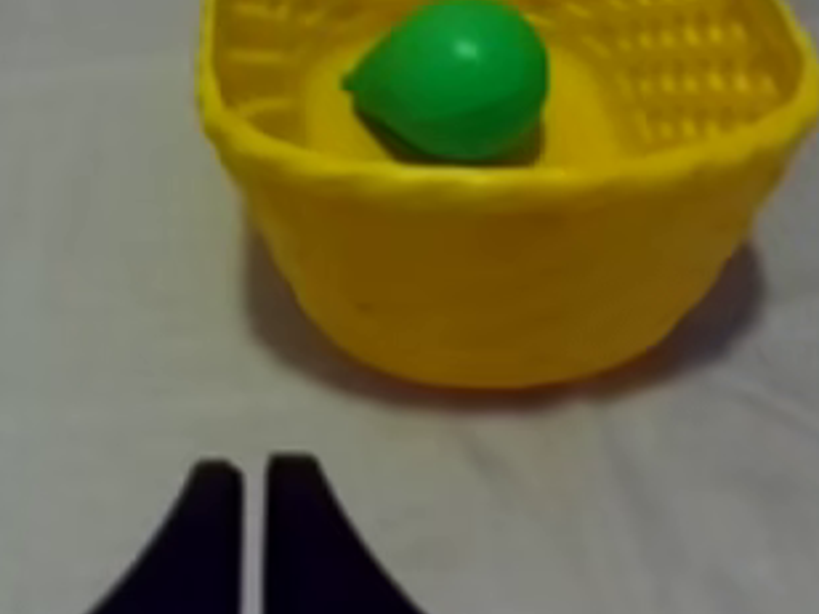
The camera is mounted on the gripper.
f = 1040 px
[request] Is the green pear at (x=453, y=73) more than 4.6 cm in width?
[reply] Yes.
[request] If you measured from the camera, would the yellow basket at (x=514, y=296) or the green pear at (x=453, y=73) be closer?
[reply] Looks like the yellow basket.
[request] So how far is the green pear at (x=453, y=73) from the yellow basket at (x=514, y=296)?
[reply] My estimate is 11.8 cm.
